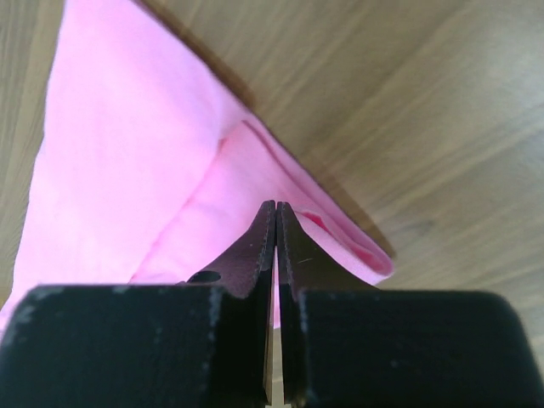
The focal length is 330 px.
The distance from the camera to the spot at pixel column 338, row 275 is 0.074 m.
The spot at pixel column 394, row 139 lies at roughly 0.151 m from the camera.
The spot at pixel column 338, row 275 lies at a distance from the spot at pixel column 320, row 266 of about 0.006 m.
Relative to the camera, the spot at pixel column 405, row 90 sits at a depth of 0.142 m.
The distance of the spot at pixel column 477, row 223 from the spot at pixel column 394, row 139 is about 0.056 m.
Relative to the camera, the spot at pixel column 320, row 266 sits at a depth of 0.079 m.
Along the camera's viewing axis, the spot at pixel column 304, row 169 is 0.176 m out.
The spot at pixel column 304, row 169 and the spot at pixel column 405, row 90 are 0.063 m apart.
